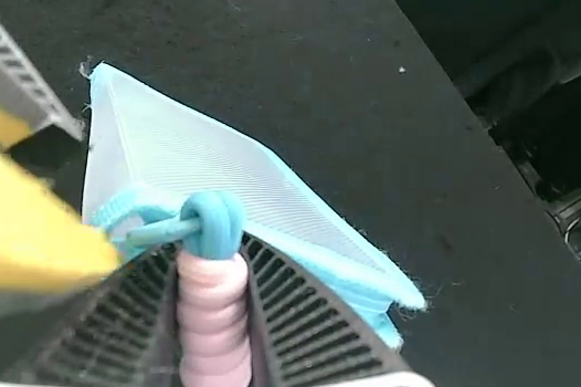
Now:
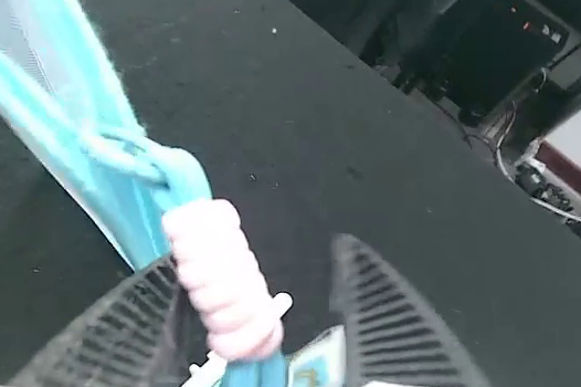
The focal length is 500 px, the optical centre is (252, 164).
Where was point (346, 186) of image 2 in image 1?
[435, 253]
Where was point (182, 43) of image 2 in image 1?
[310, 60]
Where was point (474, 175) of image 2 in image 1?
[567, 279]
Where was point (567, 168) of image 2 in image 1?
out of view
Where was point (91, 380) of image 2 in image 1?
on the gripper
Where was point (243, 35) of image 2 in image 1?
[370, 67]
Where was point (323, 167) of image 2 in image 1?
[416, 227]
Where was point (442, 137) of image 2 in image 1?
[544, 230]
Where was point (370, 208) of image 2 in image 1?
[454, 284]
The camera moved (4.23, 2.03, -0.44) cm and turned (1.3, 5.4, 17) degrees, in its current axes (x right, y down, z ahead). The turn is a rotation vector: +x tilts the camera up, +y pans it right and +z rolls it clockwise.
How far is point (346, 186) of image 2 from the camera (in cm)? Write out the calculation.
Same point in image 1: (435, 253)
Lens distortion: small
Without the rotation = (435, 253) rotated by (-1.3, -5.4, -17) degrees = (403, 213)
Disparity in x = 403 − 346 = 57 px
Pixels from centre = 403 − 252 = 151 px
Depth = (focal length × move right − pixels from centre × move ahead) ÷ disparity = (500 × 4.23 − 151 × (-0.44)) ÷ 57 = (2115 − (-66.44)) ÷ 57 = 2181.44 ÷ 57 = 38.3 cm
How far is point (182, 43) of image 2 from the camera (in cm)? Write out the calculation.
Same point in image 1: (310, 60)
Lens distortion: small
Without the rotation = (310, 60) rotated by (-1.3, -5.4, -17) degrees = (232, 67)
Disparity in x = 232 − 182 = 50 px
Pixels from centre = 232 − 252 = -20 px
Depth = (focal length × move right − pixels from centre × move ahead) ÷ disparity = (500 × 4.23 − (-20) × (-0.44)) ÷ 50 = (2115 − 8.8) ÷ 50 = 2106.2 ÷ 50 = 42.1 cm
